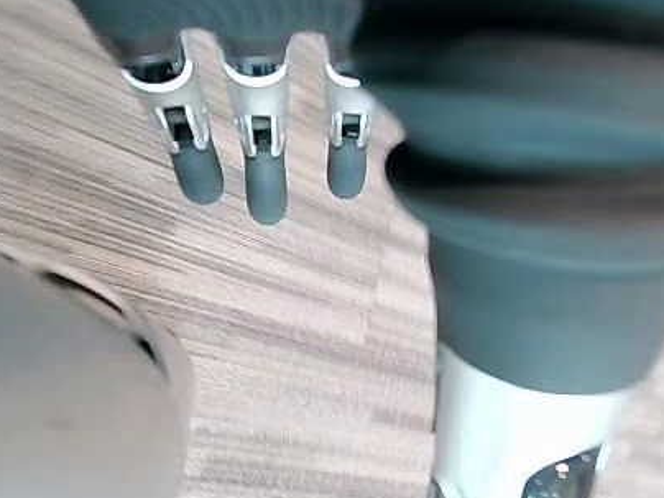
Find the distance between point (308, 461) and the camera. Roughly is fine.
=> 25 inches.
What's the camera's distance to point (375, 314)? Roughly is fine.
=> 28 inches.
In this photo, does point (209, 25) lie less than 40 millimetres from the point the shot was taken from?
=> No.
